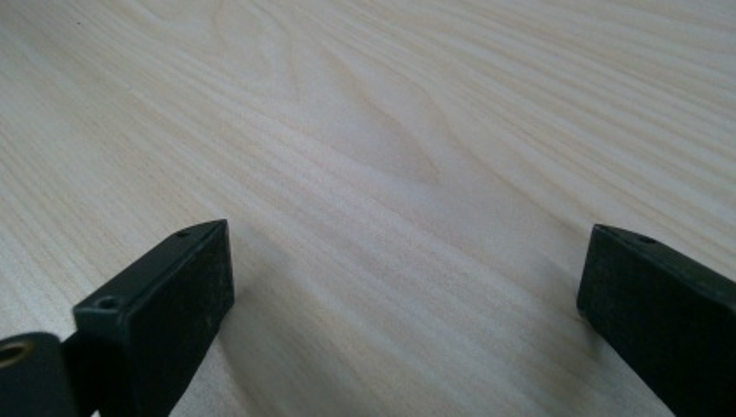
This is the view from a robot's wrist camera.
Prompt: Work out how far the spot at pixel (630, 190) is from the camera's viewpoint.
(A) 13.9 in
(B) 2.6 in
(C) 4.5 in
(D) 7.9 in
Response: C

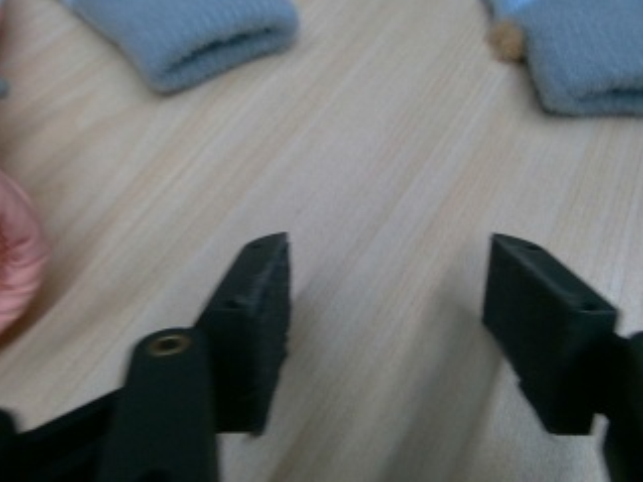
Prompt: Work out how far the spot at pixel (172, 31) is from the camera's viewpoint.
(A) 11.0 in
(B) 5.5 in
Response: B

